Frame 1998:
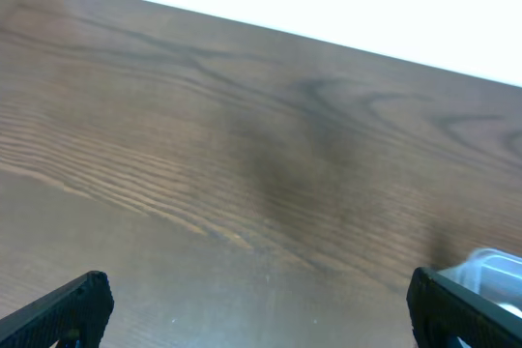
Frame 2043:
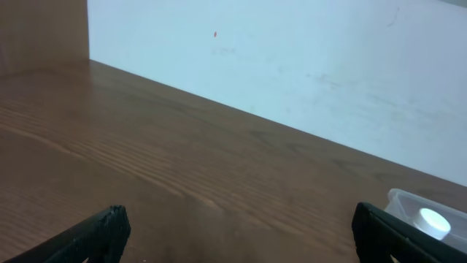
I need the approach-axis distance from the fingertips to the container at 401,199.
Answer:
0.161m
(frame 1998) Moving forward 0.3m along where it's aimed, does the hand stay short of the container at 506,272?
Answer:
no
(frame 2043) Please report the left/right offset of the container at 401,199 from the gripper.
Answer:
0.213m right
